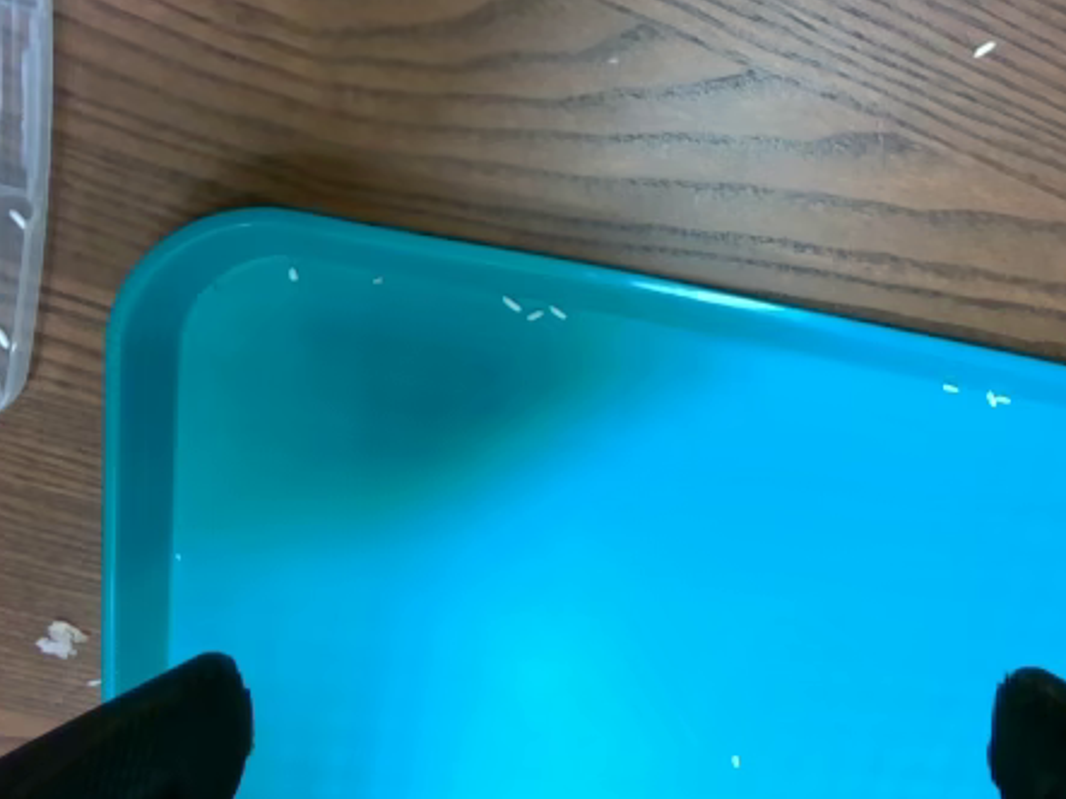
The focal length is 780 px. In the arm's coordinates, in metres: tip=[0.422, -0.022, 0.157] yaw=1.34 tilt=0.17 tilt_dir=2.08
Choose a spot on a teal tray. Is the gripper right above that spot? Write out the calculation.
Teal tray: pixel (624, 540)
Where the gripper would land: (557, 356)
Offset right in the image ≈ 0.022 m
Offset up in the image ≈ -0.066 m
Image right, in the arm's axes = (cos(yaw), sin(yaw)) = (cos(1.34), sin(1.34)) = (0.229, 0.973)
Image up, in the arm's axes = (-sin(yaw), cos(yaw)) = (-0.973, 0.229)
Move = offset right * image right + offset up * image up = 0.022 * (0.229, 0.973) + (-0.066) * (-0.973, 0.229) = (0.069, 0.006) m
New position = tip + move = (0.422, -0.022) + (0.069, 0.006) = (0.491, -0.016) m
Length of the move = sqrt(0.069^2 + 0.006^2) = 0.069 m
Lined up (within 0.02 m)? 0.069 >= 0.02, so no
